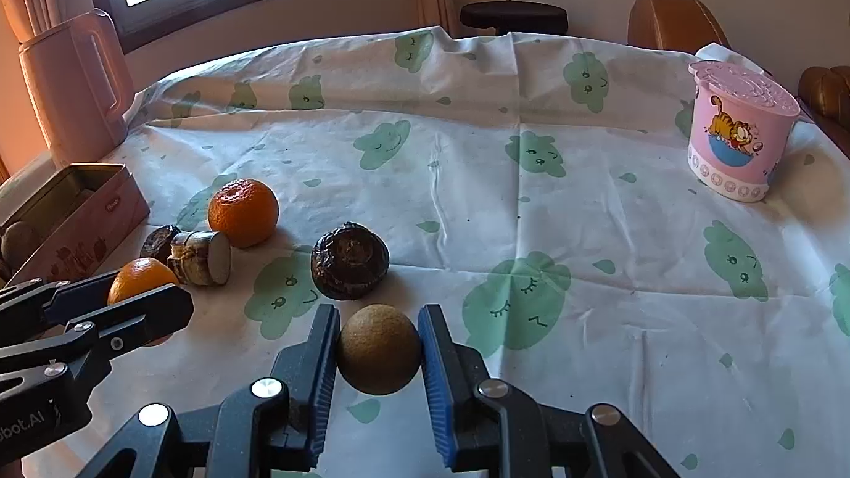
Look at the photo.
Query: To make the round brown-green fruit at 379,350's bounding box enclose the orange at 242,211 as well, do you extend it on the right or left side?
Result: left
Query: If the image were displayed upside down on a monitor, which of the round brown-green fruit at 379,350 or the orange at 242,211 would a viewer see further down the screen?
Result: the orange
Query: After releasing the orange at 242,211, which way in the camera image should the wrist move to get to the round brown-green fruit at 379,350, left or right?
Result: right
Query: With a dark bar growing down from the image's top, would the round brown-green fruit at 379,350 stay uncovered longer than the dark fruit at 351,258?
Result: yes
